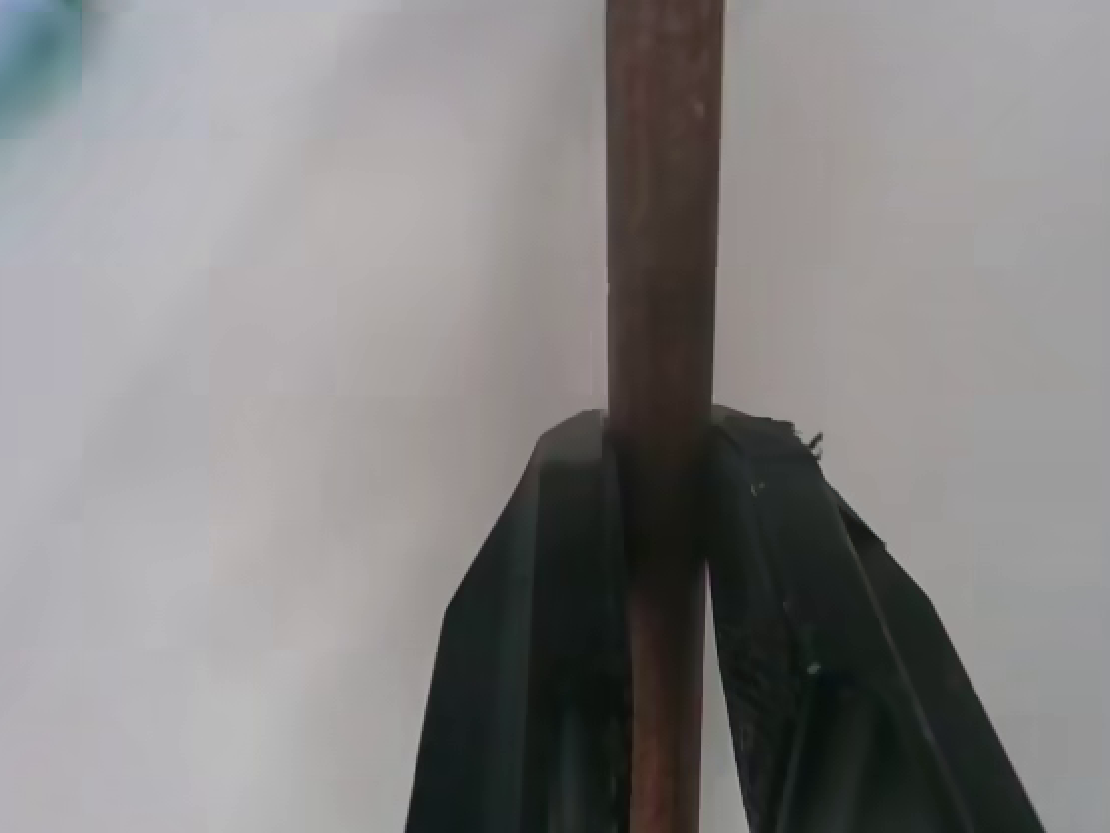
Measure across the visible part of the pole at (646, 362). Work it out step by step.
Physical size ≈ 1.1 cm
Endpoints: (608, 362), (712, 362)
Size in pixels = 712 − 608 = 104 px
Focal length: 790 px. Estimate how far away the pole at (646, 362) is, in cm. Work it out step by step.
Distance = focal length × physical size / size in pixels = 790 × 1.1 / 104 = 8.4 cm
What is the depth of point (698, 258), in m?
0.081
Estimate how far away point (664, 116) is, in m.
0.077
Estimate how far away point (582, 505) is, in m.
0.075
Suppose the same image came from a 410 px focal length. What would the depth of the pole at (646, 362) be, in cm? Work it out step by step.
Distance = focal length × physical size / size in pixels = 410 × 1.1 / 104 = 4.3 cm
